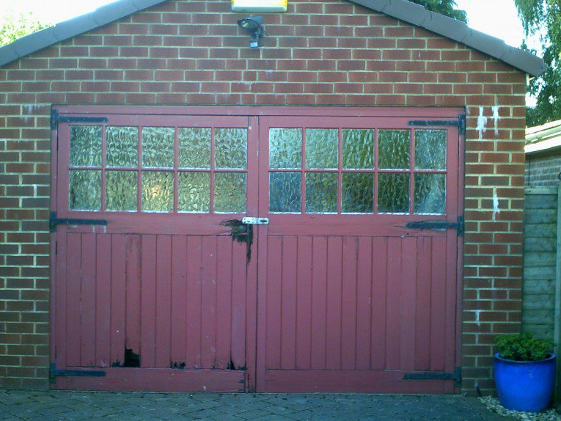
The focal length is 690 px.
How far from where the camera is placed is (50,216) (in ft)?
19.4

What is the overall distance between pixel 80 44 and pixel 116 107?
0.62 meters

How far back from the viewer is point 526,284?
19.5 feet

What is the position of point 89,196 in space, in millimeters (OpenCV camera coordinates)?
(-1645, -123, 5960)

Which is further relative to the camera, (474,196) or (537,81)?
(537,81)

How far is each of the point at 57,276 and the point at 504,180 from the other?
3899 mm

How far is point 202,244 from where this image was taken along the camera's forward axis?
5918 millimetres

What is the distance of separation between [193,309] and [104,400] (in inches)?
40.6

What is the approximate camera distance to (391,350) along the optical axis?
5.90 metres

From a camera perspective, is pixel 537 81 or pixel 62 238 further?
pixel 537 81

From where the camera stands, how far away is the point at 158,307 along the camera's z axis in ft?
19.4

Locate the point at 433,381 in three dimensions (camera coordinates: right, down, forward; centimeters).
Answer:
(130, 146, 590)

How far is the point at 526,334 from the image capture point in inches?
220

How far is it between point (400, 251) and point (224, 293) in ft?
5.09

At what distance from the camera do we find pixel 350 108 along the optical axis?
589 cm

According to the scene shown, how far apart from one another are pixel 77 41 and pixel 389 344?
12.2 feet

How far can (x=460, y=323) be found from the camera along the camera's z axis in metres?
5.90

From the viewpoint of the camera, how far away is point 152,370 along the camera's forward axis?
5.91 meters

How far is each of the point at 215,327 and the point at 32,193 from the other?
1.95 meters

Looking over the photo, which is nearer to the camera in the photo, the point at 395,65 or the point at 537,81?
the point at 395,65

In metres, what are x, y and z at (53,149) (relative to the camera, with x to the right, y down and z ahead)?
(-1.95, -0.52, 5.91)
